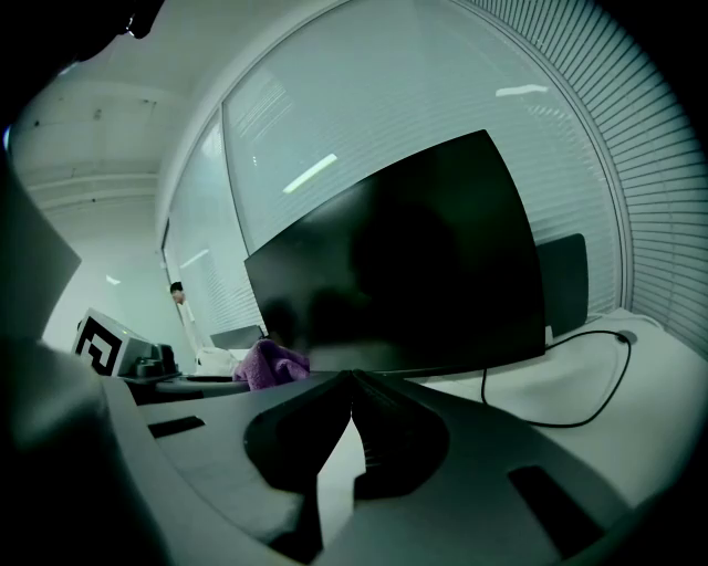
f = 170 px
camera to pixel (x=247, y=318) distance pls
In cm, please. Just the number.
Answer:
74.1
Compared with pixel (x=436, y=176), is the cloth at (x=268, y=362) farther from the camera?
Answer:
No
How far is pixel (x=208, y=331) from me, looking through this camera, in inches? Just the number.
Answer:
42.3
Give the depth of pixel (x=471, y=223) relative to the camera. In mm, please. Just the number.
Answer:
196
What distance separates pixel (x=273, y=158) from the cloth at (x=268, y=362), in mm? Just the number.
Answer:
678
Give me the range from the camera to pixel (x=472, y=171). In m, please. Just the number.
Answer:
0.177
